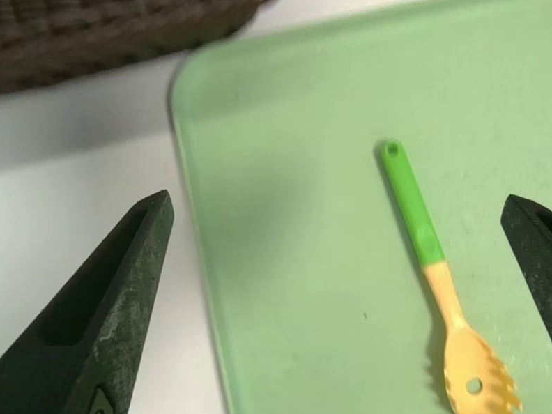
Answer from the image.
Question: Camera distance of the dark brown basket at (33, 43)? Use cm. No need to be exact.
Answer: 20cm

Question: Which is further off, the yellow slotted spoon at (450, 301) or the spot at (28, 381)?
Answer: the yellow slotted spoon at (450, 301)

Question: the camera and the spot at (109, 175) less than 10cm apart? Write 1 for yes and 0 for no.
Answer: 0

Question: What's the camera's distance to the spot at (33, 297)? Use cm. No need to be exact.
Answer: 29cm

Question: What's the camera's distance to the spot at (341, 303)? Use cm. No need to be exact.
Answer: 27cm

